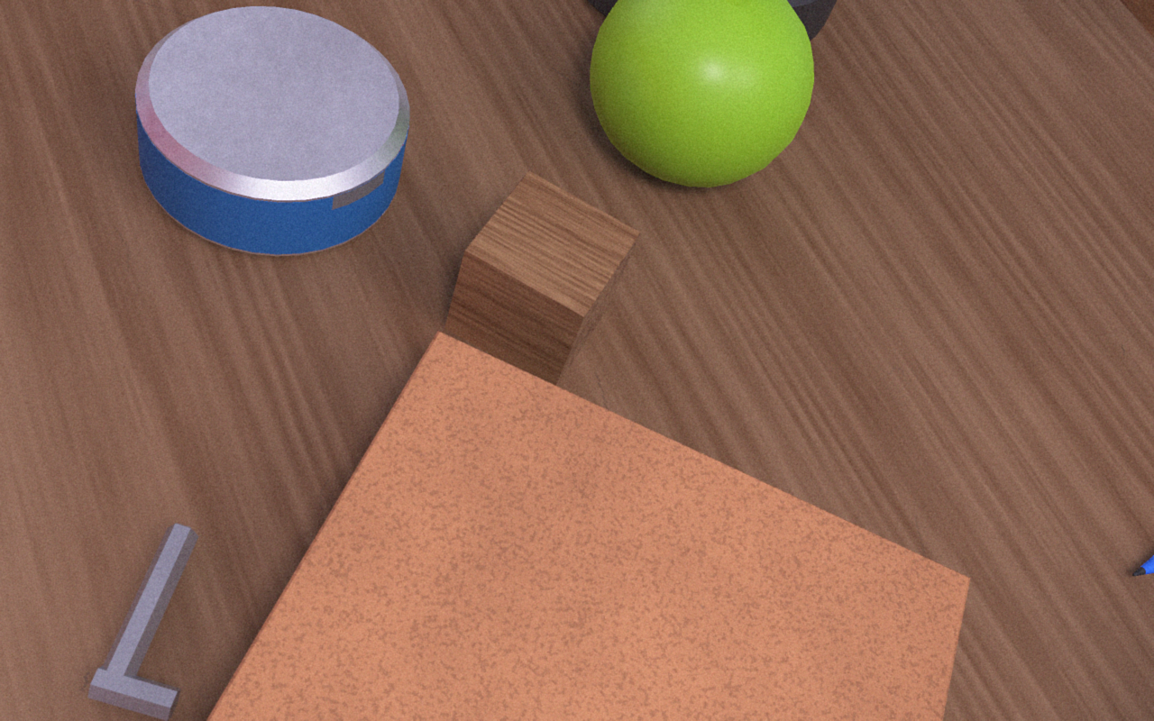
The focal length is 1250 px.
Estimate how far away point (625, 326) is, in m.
0.421
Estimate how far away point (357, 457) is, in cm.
36.9
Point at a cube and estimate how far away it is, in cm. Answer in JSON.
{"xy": [539, 278], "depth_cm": 37.1}
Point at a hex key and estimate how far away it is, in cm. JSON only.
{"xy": [141, 631], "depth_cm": 31.8}
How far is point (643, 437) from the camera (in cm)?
34.8
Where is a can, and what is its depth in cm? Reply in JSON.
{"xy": [270, 130], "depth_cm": 38.6}
